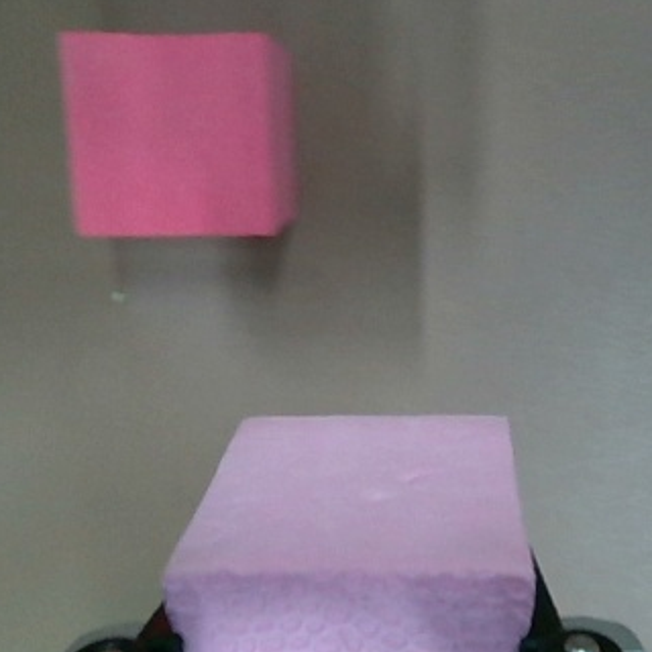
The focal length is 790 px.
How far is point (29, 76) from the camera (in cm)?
29.3
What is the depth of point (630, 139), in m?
0.275
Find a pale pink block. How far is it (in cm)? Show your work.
Pixel: (353, 581)
Edges: (166, 593), (532, 593)
Apparent span = 532 - 166 = 366 px
True span ≈ 5.5 cm
Depth = focal length × true span / apparent span = 790 × 5.5 / 366 = 11.9 cm
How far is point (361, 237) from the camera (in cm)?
29.1
